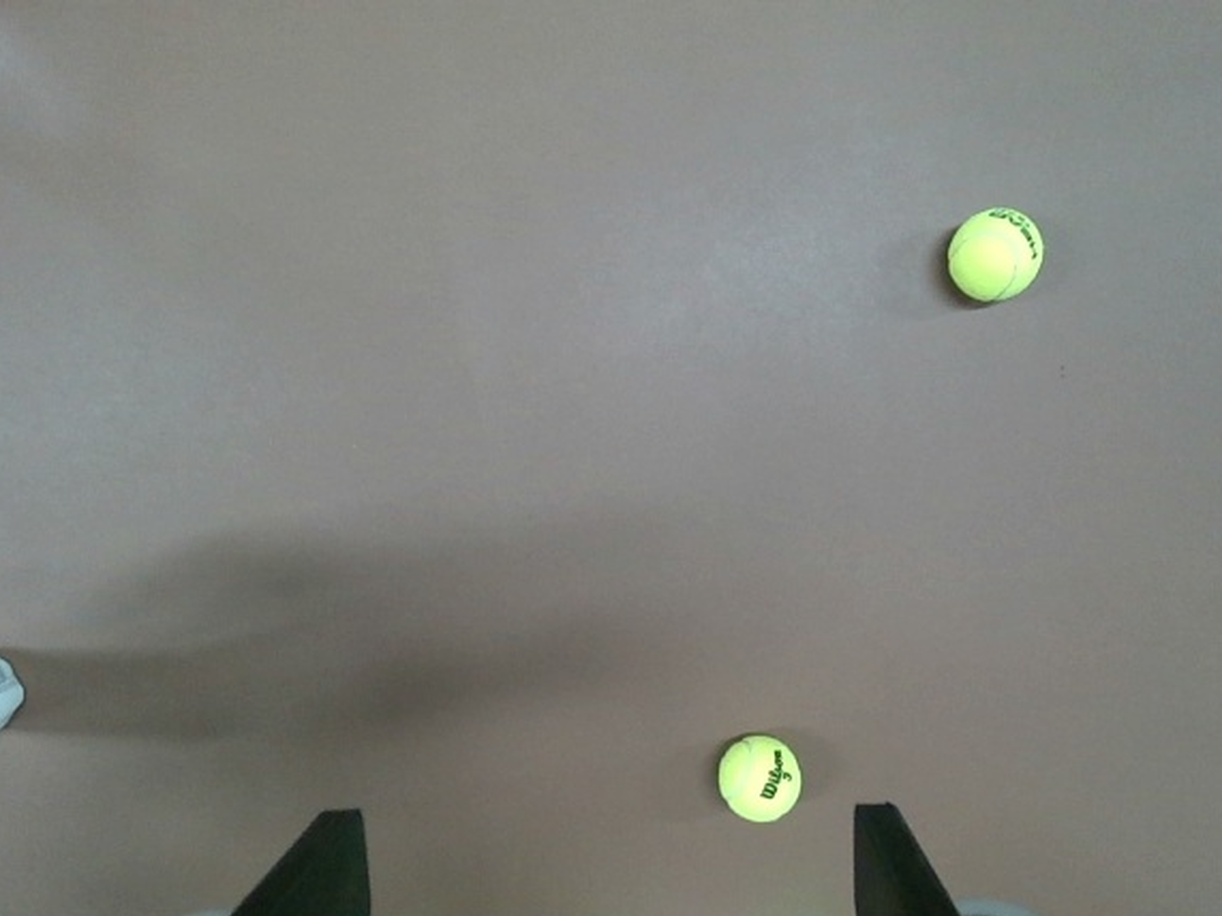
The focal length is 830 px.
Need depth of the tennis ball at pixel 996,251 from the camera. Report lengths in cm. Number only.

60.0

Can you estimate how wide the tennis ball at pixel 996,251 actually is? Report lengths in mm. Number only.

66

